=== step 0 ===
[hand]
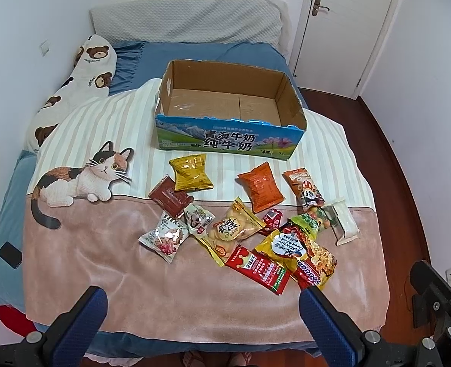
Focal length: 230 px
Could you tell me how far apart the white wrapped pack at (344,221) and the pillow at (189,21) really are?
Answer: 2.050 m.
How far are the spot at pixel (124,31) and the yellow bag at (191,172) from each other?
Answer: 1.994 m.
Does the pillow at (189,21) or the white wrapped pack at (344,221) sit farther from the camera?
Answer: The pillow.
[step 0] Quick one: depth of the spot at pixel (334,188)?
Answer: 0.610 m.
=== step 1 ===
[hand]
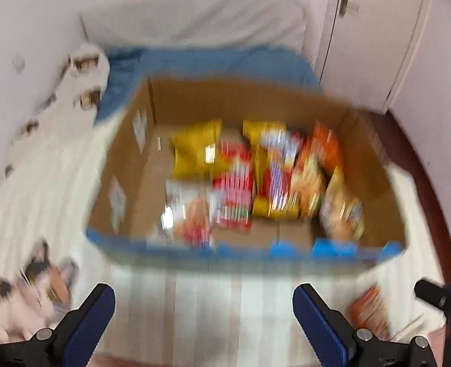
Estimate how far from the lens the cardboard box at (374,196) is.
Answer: 0.266 m.
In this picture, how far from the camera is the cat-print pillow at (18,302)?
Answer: 0.197 m.
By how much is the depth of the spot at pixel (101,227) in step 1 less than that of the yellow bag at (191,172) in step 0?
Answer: 0.344 m.
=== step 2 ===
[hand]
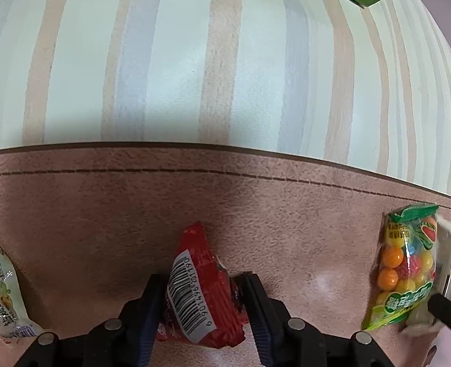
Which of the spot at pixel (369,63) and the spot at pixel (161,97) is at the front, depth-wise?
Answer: The spot at pixel (161,97).
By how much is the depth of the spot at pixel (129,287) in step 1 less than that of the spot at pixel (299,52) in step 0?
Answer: 1.755 m.
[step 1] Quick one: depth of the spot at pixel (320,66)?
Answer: 1.733 m.
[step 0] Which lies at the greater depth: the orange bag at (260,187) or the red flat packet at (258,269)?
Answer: The orange bag.
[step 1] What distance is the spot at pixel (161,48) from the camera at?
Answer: 1.632 m.
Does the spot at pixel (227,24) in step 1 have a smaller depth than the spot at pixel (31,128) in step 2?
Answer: No.
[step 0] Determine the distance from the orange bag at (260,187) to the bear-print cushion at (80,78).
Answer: 1.443 m.
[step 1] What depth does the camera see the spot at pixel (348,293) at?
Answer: 0.260 m.
